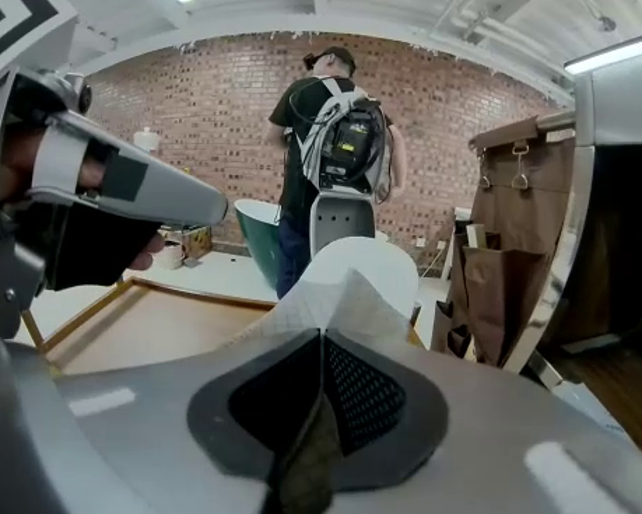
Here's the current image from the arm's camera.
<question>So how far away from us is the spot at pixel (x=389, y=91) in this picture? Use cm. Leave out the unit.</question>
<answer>157.9</answer>
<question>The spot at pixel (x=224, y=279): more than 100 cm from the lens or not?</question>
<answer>yes</answer>
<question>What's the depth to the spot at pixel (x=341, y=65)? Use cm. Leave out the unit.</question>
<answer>78.3</answer>
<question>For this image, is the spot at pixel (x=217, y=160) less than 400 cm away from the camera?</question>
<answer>yes</answer>
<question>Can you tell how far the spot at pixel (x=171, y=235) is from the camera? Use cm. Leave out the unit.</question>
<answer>180.3</answer>
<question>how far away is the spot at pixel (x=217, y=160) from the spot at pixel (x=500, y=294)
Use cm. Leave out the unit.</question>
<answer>239.3</answer>
